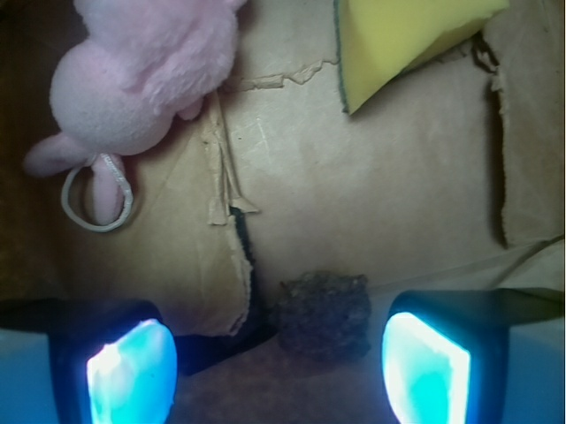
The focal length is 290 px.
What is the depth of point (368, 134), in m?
0.11
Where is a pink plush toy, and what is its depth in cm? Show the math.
Location: (141, 79)
Edge pixels: (53, 75), (194, 119)
Span in the image = √((194 - 53)² + (119 - 75)²) = 148 px
Physical span ≈ 4.5 cm
Distance = focal length × physical span / span in the image = 290 × 4.5 / 148 = 8.8 cm
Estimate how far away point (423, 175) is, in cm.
11.5
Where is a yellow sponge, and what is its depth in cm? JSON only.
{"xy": [407, 39], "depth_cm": 8.2}
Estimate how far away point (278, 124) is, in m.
0.11
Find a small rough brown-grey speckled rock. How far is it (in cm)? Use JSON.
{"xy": [321, 313], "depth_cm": 9.8}
